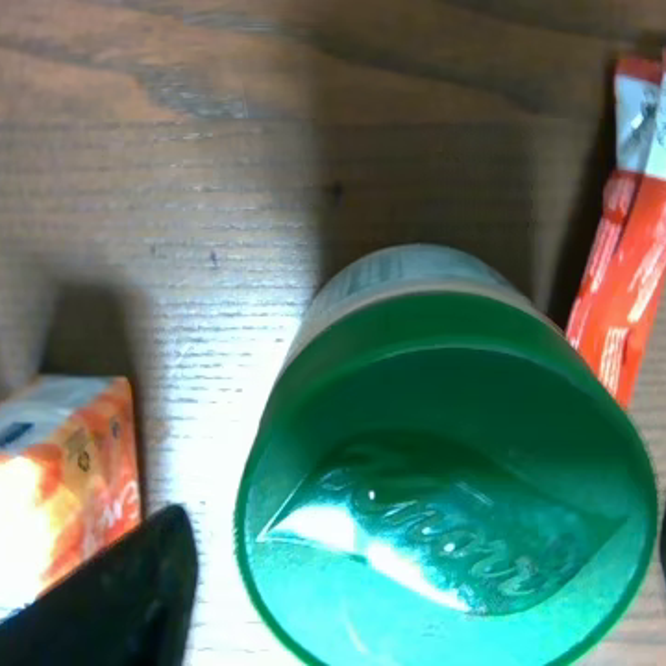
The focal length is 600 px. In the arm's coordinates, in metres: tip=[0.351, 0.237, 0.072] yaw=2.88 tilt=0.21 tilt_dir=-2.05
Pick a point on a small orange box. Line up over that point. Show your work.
Small orange box: pixel (23, 480)
Going straight down, the gripper lands at: (413, 550)
Error right in the picture ≈ -0.080 m
Error up in the picture ≈ -0.003 m
Picture right, in the arm's axes = (cos(yaw), sin(yaw)) = (cos(2.88), sin(2.88)) = (-0.966, 0.259)
Picture up, in the arm's axes = (-sin(yaw), cos(yaw)) = (-0.259, -0.966)
Move = error right * picture right + error up * picture up = -0.080 * (-0.966, 0.259) + (-0.003) * (-0.259, -0.966) = (0.078, -0.018) m
Goal = tip + move = (0.351, 0.237) + (0.078, -0.018) = (0.429, 0.219) m
Distance to move = sqrt(0.078^2 + (-0.018)^2) = 0.080 m
Lined up to begin with (within 0.02 m)? 0.080 >= 0.02, so no
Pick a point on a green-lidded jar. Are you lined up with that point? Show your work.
Green-lidded jar: pixel (446, 511)
Going straight down, the gripper lands at: (413, 550)
Error right in the picture ≈ 0.005 m
Error up in the picture ≈ 0.010 m
Picture right, in the arm's axes = (cos(yaw), sin(yaw)) = (cos(2.88), sin(2.88)) = (-0.966, 0.259)
Picture up, in the arm's axes = (-sin(yaw), cos(yaw)) = (-0.259, -0.966)
Move = error right * picture right + error up * picture up = 0.005 * (-0.966, 0.259) + 0.010 * (-0.259, -0.966) = (-0.007, -0.008) m
Goal = tip + move = (0.351, 0.237) + (-0.007, -0.008) = (0.344, 0.229) m
Distance to move = sqrt((-0.007)^2 + (-0.008)^2) = 0.011 m
Lined up (within 0.02 m)? 0.011 < 0.02, so yes
